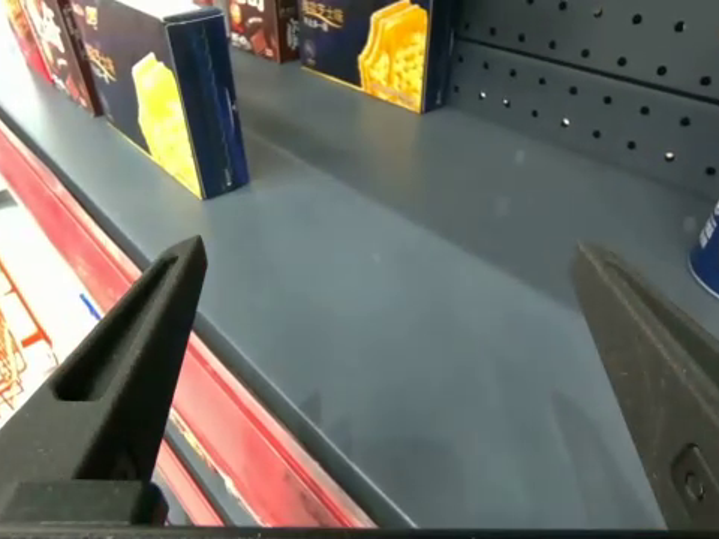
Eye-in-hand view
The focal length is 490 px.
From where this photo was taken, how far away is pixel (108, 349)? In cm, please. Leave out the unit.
9.0
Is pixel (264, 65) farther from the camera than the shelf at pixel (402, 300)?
yes
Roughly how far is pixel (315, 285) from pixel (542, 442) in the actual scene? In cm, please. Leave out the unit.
13.2
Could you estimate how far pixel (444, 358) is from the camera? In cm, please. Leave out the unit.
23.0
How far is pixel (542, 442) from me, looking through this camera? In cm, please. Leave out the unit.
19.9
